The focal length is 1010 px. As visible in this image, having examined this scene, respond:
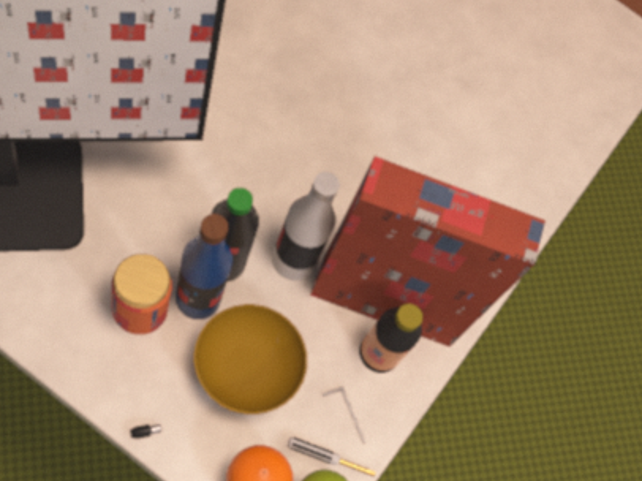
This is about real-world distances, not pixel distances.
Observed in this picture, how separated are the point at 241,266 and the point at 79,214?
0.225 meters

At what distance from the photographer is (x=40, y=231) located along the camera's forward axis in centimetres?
129.9

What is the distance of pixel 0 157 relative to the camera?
1245mm

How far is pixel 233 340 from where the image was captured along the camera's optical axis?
129.5cm

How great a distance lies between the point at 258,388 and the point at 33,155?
43.0cm

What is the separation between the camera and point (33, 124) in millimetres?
1162

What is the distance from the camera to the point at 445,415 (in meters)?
2.215

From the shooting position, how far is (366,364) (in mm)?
1315

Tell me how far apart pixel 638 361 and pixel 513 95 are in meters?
1.059

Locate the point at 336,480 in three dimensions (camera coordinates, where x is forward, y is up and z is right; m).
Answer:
(1.192, -0.285, 0.018)

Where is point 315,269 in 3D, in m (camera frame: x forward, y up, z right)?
(1.363, -0.040, -0.008)

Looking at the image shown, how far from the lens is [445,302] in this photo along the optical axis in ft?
4.058

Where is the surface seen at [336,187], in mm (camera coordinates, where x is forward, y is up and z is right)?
(1155, 60, 17)

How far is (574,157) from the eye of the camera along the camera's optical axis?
1.514 m

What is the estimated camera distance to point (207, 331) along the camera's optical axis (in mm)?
1263
